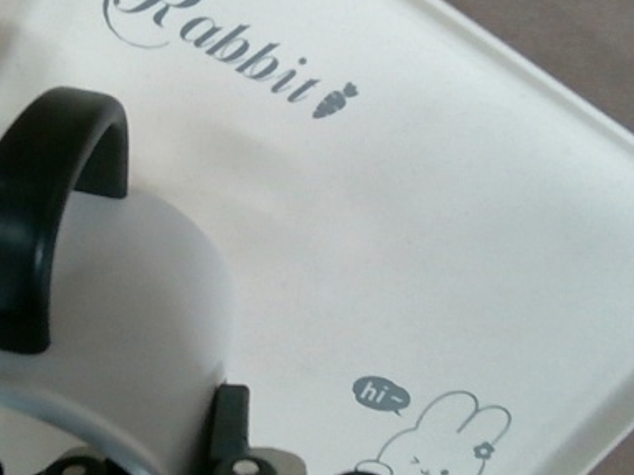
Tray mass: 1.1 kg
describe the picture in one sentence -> A close view of a white tray with grey printed lettering and a cartoon drawing, with a rounded pale object with a dark curved handle at the left.
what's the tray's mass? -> The tray's mass is 1.1 kg.
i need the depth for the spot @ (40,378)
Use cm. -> About 11.1 centimeters.
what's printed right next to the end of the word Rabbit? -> A small grey carrot is printed next to it.
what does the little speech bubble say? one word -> hi
